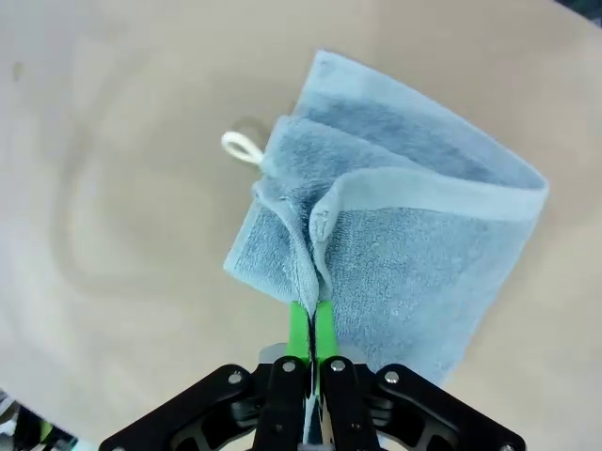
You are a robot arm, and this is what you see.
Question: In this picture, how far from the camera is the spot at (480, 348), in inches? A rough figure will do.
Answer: Looks like 10 inches.

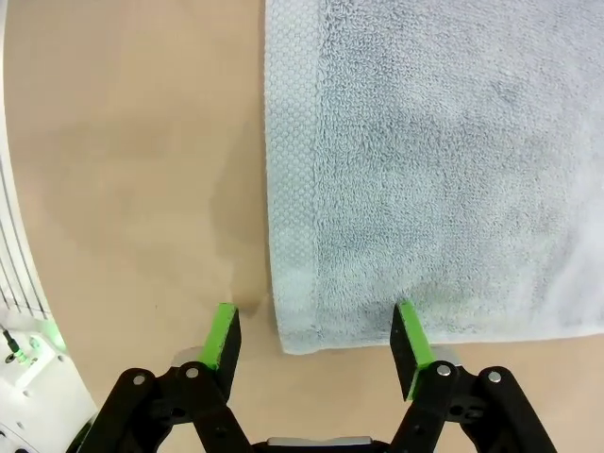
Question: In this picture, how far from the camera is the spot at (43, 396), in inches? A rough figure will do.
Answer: Looks like 12 inches.

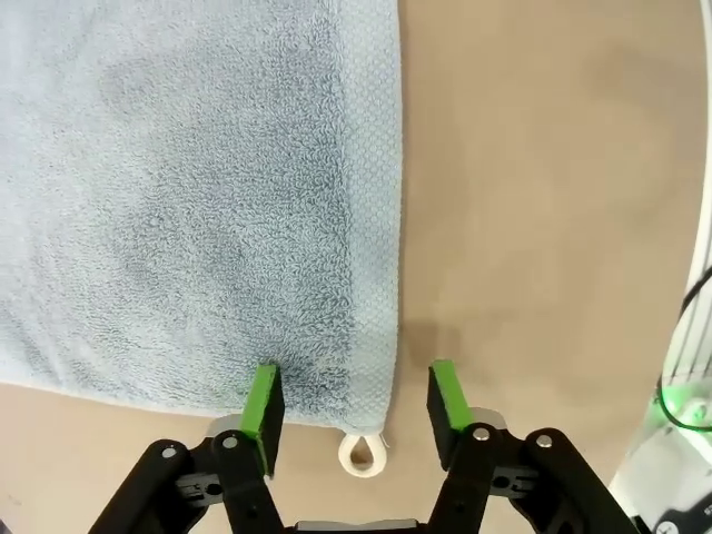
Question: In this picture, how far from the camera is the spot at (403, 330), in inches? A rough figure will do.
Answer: Looks like 6 inches.

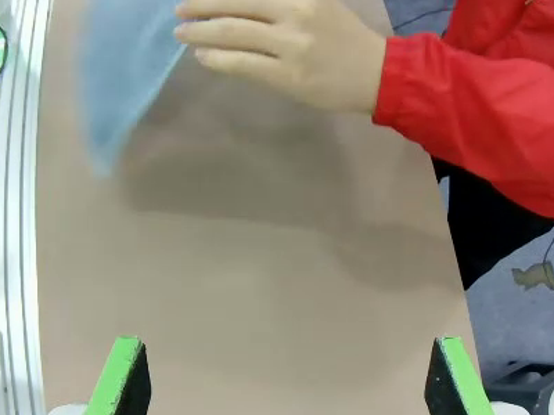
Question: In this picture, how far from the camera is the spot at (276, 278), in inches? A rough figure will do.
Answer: Looks like 26 inches.

